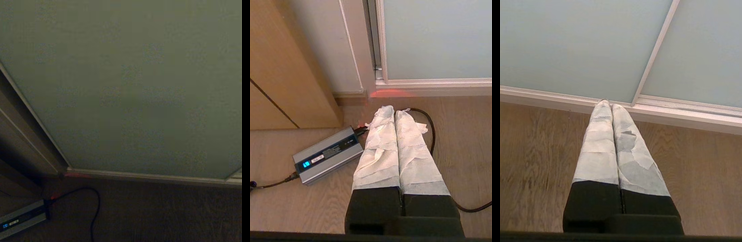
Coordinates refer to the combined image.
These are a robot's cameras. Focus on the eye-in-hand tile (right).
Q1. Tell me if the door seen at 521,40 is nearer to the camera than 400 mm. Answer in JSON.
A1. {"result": false}

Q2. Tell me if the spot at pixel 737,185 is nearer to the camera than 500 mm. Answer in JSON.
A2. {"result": false}

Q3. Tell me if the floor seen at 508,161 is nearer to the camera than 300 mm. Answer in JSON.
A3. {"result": false}

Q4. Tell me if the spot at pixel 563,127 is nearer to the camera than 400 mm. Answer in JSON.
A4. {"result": false}

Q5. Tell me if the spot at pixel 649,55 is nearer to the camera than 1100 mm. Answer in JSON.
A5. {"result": true}

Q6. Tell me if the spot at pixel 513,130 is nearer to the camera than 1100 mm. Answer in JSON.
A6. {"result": true}

